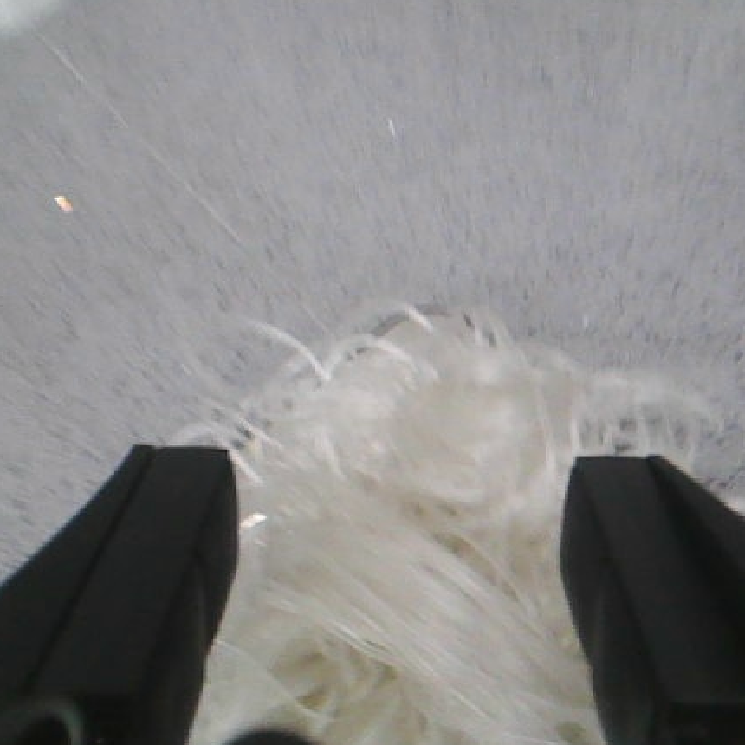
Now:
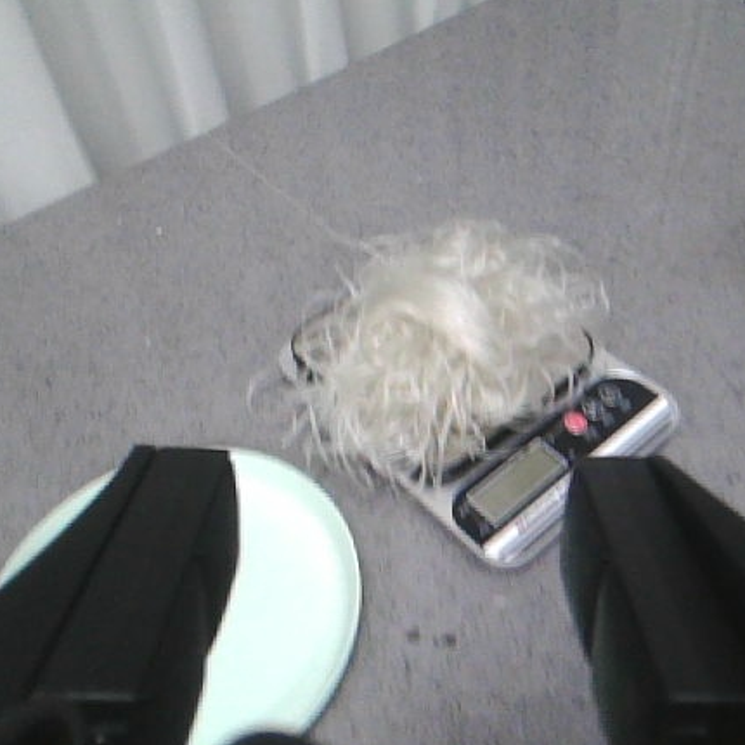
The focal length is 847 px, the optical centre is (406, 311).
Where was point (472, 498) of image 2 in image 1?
out of view
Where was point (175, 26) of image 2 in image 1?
out of view
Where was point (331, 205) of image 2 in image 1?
[236, 178]
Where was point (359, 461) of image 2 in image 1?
out of view
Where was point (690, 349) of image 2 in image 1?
out of view
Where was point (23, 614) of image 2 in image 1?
on the gripper
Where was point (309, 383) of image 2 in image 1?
hidden
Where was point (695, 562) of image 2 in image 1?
on the gripper
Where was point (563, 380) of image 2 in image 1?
hidden
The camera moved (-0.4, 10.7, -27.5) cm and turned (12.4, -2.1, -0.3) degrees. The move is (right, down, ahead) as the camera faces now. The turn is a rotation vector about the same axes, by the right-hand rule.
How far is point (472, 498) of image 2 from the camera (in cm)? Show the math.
Same point in image 1: out of view, so can't triangulate
Estimated depth: about 43.9 cm
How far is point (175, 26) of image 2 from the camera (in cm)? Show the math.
Same point in image 1: out of view, so can't triangulate
Estimated depth: about 69.2 cm
